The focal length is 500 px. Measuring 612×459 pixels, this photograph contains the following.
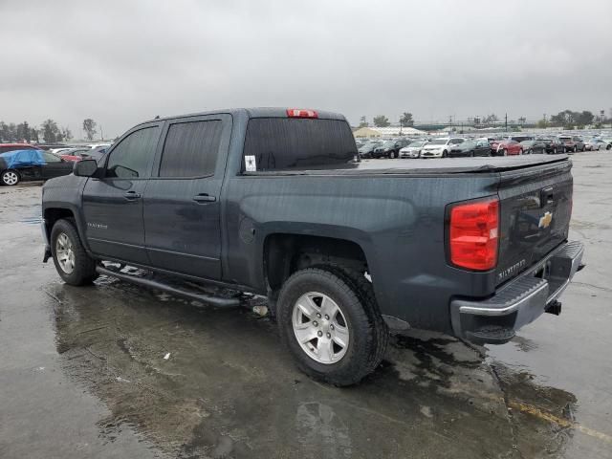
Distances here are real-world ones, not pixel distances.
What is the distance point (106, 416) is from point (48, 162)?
21.5 m

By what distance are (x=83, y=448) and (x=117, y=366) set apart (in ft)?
3.37

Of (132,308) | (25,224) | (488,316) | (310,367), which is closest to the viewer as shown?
(488,316)

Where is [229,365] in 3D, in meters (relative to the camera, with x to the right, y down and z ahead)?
(-0.59, 1.04, 3.84)

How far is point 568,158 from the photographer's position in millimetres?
3891

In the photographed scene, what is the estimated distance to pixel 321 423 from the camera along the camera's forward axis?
305cm

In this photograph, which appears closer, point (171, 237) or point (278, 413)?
point (278, 413)

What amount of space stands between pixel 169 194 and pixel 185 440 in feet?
6.94

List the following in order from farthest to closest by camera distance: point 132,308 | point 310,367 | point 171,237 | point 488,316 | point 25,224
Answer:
point 25,224 > point 132,308 > point 171,237 > point 310,367 > point 488,316

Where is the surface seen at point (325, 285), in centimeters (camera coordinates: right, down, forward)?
(13, 37, 331)

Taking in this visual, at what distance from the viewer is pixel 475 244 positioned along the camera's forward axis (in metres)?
2.69

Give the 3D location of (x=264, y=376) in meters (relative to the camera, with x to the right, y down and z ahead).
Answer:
(-0.30, 1.07, 3.66)

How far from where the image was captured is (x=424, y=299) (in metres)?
2.90

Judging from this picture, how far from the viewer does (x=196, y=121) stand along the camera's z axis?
14.3 feet

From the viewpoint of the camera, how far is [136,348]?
13.7 feet

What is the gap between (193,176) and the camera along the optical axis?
4223mm

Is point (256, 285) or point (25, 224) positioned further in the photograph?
point (25, 224)

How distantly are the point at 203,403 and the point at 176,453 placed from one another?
524mm

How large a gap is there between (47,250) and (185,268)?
9.11 ft

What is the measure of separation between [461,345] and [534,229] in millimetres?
1358

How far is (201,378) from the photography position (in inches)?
143

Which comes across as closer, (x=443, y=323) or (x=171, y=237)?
(x=443, y=323)

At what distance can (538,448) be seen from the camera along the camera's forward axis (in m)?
2.77
